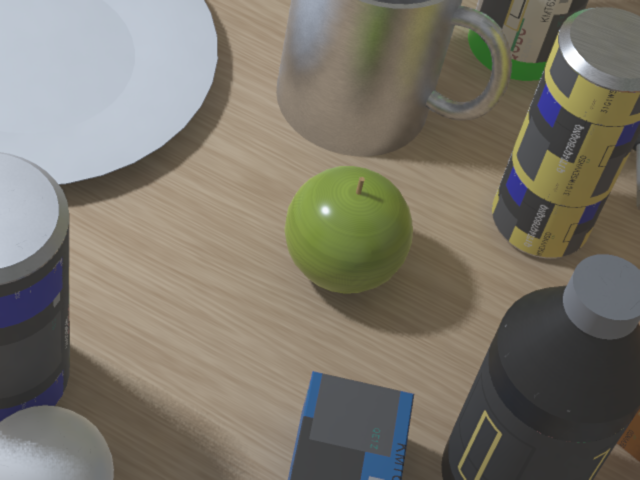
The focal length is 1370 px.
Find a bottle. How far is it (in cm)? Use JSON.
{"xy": [554, 381], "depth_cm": 52.5}
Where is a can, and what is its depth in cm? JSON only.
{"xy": [573, 135], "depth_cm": 63.4}
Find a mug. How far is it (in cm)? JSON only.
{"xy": [377, 70], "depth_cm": 68.2}
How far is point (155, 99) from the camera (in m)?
0.72
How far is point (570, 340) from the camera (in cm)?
51.9
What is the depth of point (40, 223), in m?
0.53
